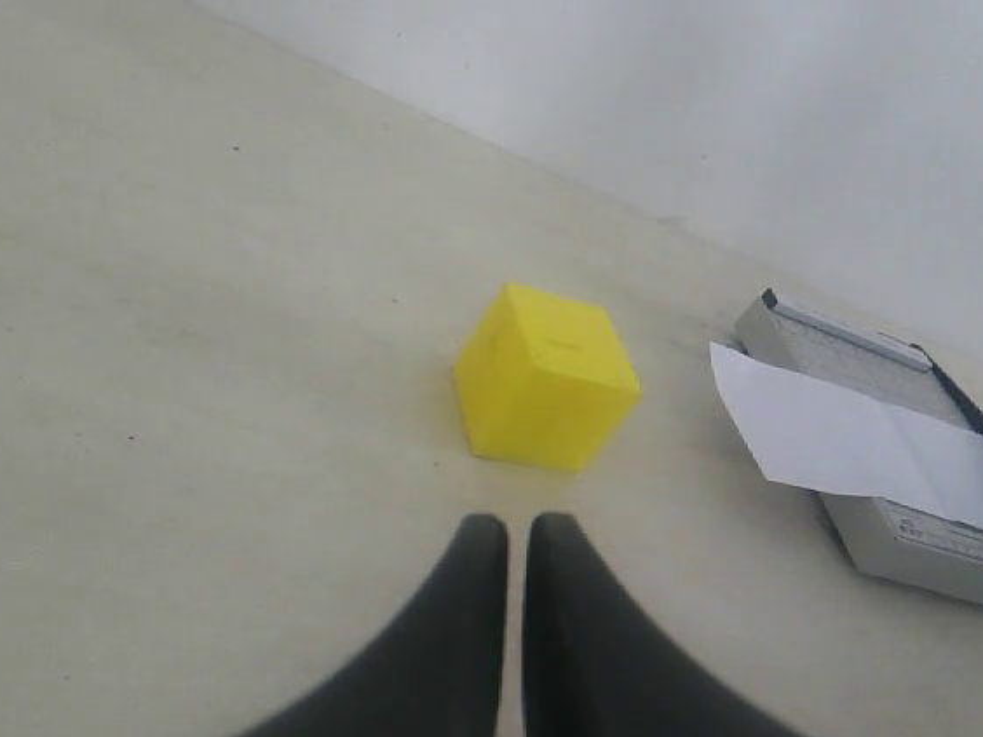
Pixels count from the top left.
Ranking the yellow cube and the white paper by depth, the farther comes out as the white paper.
The breadth of the yellow cube is about 9 centimetres.
